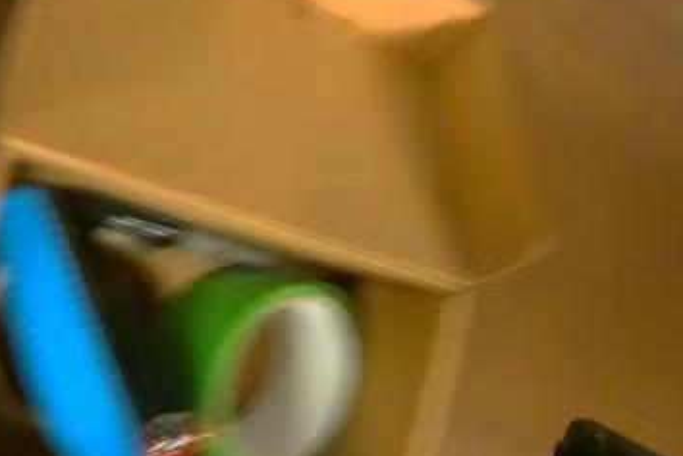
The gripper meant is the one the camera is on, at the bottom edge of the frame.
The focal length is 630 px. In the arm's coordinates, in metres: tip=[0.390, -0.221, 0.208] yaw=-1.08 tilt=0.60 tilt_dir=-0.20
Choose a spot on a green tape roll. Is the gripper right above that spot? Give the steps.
Green tape roll: at (269, 439)
Spot straight below the gripper: (97, 319)
Offset right in the image ~ 0.088 m
Offset up in the image ~ -0.067 m
Image right, in the arm's axes = (cos(yaw), sin(yaw)) = (cos(-1.08), sin(-1.08)) = (0.471, -0.882)
Image up, in the arm's axes = (-sin(yaw), cos(yaw)) = (0.882, 0.471)
Move = offset right * image right + offset up * image up = 0.088 * (0.471, -0.882) + (-0.067) * (0.882, 0.471) = (-0.018, -0.109) m
Goal = tip + move = (0.390, -0.221) + (-0.018, -0.109) = (0.372, -0.330) m
Length of the move = sqrt((-0.018)**2 + (-0.109)**2) = 0.110 m
Lined up (within 0.02 m)? 0.110 >= 0.02, so no
